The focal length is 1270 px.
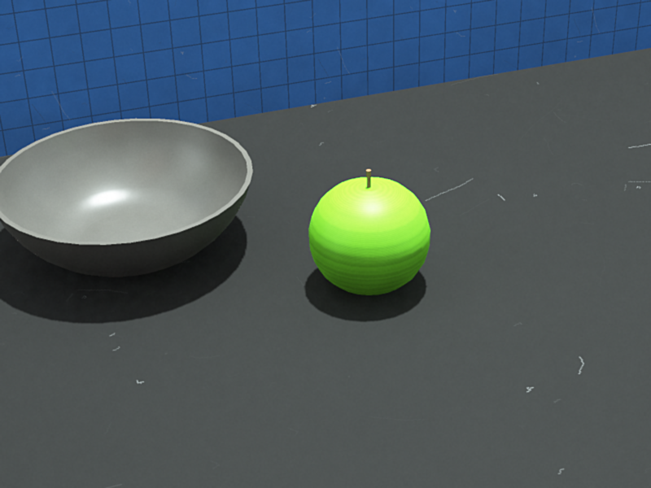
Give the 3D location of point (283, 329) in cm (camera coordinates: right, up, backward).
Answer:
(-2.2, -4.6, -67.8)

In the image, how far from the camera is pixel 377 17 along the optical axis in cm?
113.1

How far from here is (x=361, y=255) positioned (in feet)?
2.19

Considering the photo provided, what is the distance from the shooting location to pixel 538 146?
0.85m

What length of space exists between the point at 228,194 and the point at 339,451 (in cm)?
21.8

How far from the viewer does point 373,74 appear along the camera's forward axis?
3.800ft

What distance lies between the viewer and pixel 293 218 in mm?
778

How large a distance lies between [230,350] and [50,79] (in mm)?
479

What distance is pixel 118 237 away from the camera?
29.80 inches

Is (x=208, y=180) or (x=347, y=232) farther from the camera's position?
(x=208, y=180)

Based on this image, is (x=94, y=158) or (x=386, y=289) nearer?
(x=386, y=289)

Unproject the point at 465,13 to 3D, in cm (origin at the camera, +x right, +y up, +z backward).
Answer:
(12.7, 21.0, -115.7)

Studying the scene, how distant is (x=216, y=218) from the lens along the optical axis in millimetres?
693

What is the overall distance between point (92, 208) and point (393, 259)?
0.21 metres

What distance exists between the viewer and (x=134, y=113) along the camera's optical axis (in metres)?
1.10

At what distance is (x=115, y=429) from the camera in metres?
0.61

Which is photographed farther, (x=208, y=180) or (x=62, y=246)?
(x=208, y=180)

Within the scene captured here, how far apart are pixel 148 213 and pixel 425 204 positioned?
17.1cm

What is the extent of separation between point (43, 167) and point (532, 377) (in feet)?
1.08

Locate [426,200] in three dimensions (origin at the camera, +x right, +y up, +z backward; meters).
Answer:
(0.063, 0.027, -0.792)

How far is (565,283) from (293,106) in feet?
1.61
